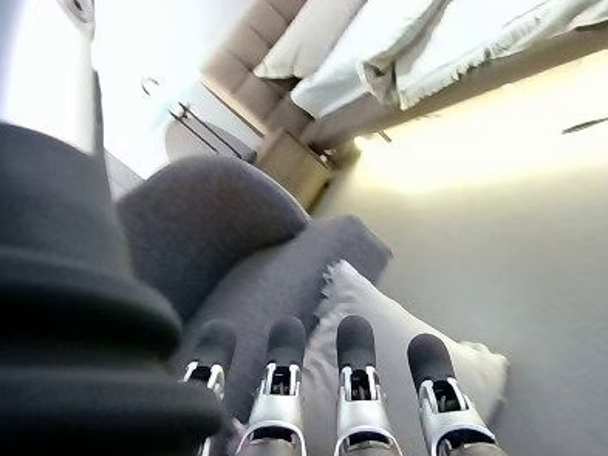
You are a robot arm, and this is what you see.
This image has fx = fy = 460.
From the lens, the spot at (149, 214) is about 131 centimetres away.
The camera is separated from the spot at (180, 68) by 238 centimetres.
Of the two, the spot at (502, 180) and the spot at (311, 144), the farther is the spot at (311, 144).
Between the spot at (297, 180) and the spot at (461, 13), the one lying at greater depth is the spot at (297, 180).
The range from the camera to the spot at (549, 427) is 74 centimetres.
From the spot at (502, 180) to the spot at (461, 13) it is 49 centimetres.
